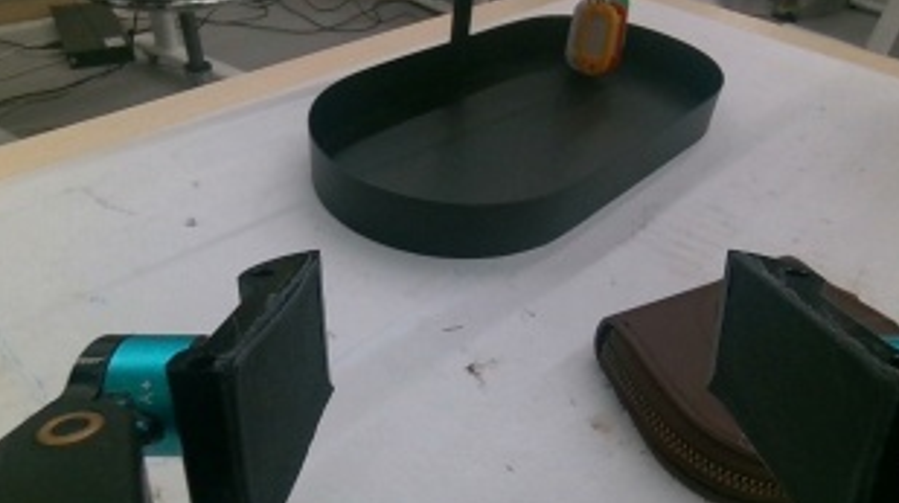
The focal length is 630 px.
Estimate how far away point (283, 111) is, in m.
0.386
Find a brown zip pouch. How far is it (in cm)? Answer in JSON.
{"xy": [664, 361], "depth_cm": 21.7}
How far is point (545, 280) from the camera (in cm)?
28.5
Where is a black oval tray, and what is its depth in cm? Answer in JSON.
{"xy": [504, 129], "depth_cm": 38.8}
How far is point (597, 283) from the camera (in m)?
0.287
